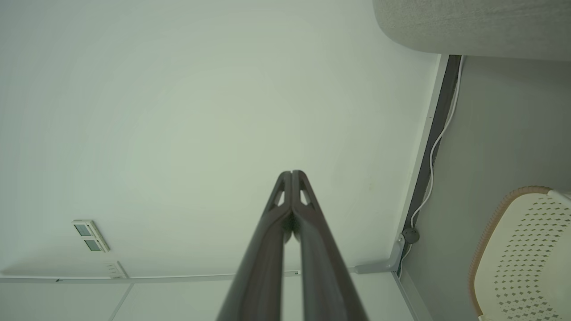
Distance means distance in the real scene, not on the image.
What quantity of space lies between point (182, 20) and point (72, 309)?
103.6cm

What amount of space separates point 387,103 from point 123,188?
0.82 meters

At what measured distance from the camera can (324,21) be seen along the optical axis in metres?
0.49

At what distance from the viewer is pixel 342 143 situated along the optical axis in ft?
2.12

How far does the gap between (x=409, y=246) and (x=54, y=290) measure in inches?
52.98

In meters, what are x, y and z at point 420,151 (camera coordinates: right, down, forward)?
(0.402, -0.021, 0.649)

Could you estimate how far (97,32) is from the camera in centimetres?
46.4

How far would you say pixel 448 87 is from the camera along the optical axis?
0.54m

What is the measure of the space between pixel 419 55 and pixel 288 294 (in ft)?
2.71

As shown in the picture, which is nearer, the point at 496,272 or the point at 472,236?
the point at 496,272

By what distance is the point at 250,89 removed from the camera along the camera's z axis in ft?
1.81

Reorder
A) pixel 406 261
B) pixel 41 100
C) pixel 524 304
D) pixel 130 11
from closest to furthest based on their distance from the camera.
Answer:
pixel 524 304
pixel 130 11
pixel 41 100
pixel 406 261

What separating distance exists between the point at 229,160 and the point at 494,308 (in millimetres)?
650

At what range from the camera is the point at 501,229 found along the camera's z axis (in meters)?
0.34

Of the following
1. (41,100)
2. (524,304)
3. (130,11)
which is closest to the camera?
(524,304)

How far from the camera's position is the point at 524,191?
29.8 cm

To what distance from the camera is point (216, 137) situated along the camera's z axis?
61.3 centimetres

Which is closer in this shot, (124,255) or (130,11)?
(130,11)

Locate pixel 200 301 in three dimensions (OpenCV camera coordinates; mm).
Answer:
(-297, 506, 769)

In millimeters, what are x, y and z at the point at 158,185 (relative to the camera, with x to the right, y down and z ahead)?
(-393, 83, 680)

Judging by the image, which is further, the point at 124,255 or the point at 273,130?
the point at 124,255

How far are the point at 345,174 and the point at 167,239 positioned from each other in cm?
67.4

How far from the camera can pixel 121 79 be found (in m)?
0.52
